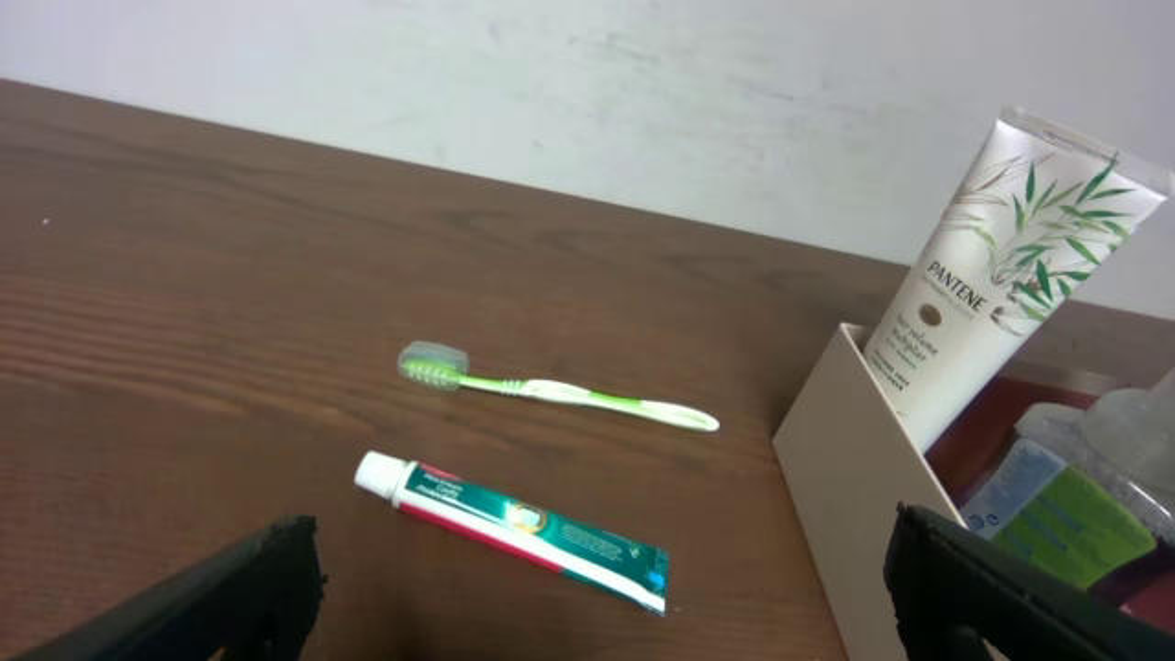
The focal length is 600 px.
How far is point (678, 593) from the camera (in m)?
0.27
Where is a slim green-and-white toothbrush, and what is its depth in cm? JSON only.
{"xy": [434, 364], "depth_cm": 33.3}
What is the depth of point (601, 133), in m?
0.56
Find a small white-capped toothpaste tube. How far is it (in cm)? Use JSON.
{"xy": [581, 551], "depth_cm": 25.8}
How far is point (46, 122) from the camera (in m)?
0.47
